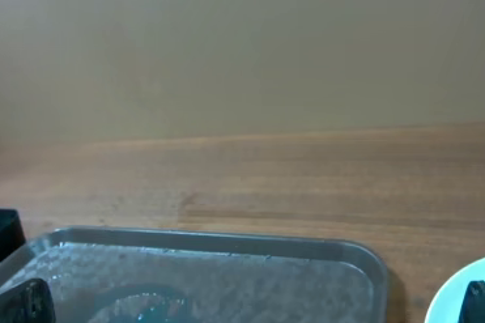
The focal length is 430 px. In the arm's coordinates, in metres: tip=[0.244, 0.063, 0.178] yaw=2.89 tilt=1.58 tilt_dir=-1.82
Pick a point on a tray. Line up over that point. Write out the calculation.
Tray: pixel (187, 305)
Spot straight below the gripper: below the image
Offset right in the image ≈ -0.100 m
Offset up in the image ≈ 0.201 m
Image right, in the arm's axes = (cos(yaw), sin(yaw)) = (cos(2.89), sin(2.89)) = (-0.969, 0.249)
Image up, in the arm's axes = (-sin(yaw), cos(yaw)) = (-0.249, -0.969)
Move = offset right × image right + offset up × image up = -0.100 × (-0.969, 0.249) + 0.201 × (-0.249, -0.969) = (0.047, -0.220) m
New position = tip + move = (0.244, 0.063) + (0.047, -0.220) = (0.291, -0.157) m
Length of the move = √(0.047² + (-0.220)²) = 0.225 m
Already lined up (within 0.02 m)? 0.225 ≥ 0.02, so no
